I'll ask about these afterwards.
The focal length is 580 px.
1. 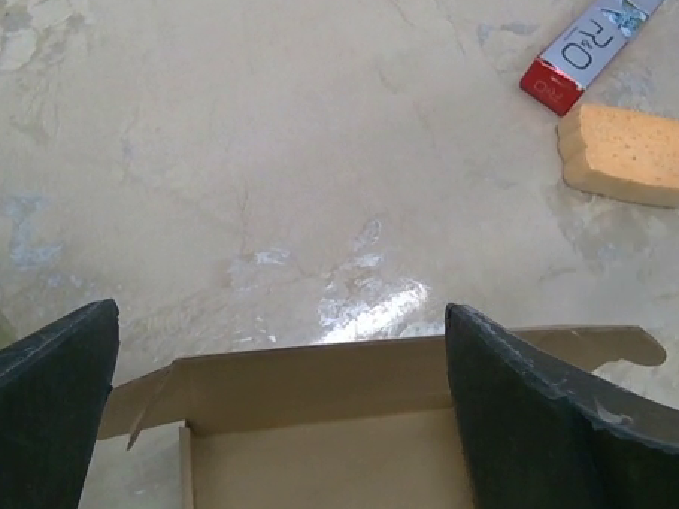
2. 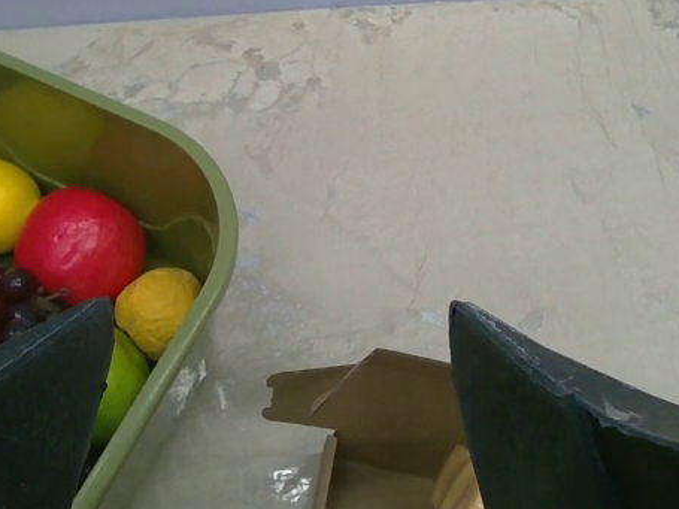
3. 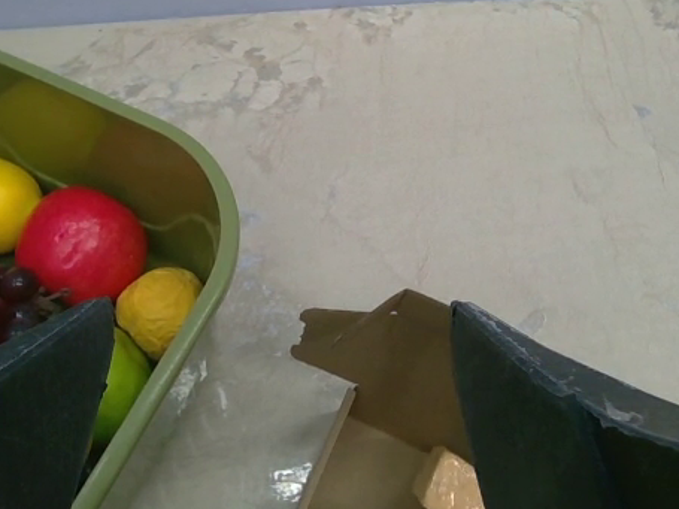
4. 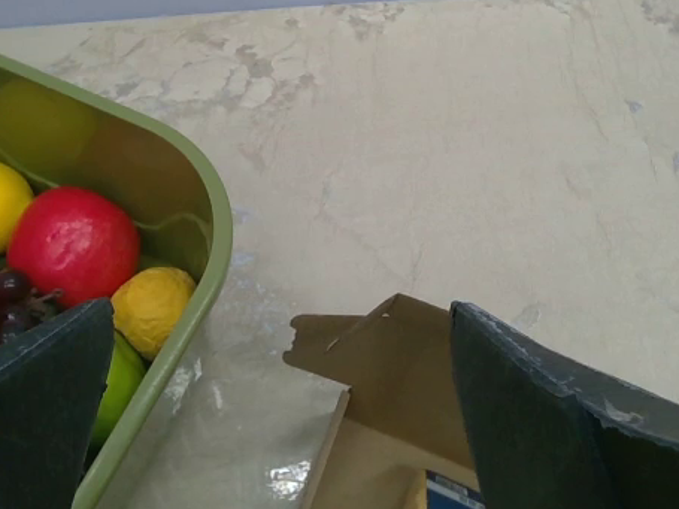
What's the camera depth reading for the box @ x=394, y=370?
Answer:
33 centimetres
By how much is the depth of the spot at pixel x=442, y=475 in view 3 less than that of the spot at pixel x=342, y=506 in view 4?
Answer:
6 centimetres
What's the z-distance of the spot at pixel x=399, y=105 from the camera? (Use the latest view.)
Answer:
55 centimetres
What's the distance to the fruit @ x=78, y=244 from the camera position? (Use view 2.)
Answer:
33 centimetres
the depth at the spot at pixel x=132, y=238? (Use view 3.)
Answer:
35 centimetres
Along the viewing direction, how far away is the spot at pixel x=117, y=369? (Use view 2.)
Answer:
31 centimetres
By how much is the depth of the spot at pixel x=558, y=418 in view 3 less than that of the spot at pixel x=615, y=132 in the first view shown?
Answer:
39 centimetres
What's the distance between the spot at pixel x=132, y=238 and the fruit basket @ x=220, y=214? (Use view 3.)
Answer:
11 centimetres
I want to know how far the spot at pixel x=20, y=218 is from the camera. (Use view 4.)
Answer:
35 centimetres
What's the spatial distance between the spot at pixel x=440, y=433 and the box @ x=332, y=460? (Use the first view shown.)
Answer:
8 centimetres
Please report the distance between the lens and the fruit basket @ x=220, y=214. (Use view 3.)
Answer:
27 centimetres
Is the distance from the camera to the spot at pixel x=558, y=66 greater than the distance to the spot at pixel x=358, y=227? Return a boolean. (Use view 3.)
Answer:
True
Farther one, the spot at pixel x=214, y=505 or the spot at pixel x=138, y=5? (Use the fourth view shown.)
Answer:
The spot at pixel x=138, y=5
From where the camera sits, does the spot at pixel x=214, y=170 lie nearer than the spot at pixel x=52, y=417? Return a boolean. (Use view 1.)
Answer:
False
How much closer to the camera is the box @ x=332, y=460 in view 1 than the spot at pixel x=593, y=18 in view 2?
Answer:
27 centimetres
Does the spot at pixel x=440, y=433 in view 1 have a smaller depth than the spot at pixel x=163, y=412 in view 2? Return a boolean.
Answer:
False
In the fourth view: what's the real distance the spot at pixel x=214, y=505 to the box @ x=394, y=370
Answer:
15 centimetres
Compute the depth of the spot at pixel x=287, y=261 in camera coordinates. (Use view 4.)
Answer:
45 centimetres
